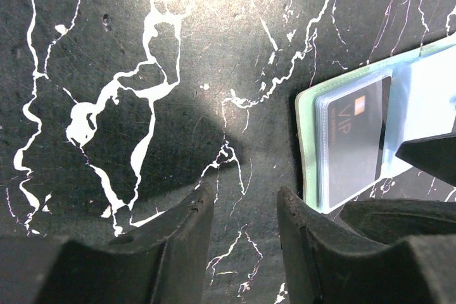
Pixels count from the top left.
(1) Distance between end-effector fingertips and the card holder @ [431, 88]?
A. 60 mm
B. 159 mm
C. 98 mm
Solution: B
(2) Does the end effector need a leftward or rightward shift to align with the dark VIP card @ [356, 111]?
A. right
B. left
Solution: A
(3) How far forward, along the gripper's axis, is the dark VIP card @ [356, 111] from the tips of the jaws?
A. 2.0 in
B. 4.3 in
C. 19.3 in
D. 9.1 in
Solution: A
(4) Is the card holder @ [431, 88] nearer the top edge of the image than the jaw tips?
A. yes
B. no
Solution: A
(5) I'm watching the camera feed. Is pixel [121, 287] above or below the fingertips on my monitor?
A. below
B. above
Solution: A
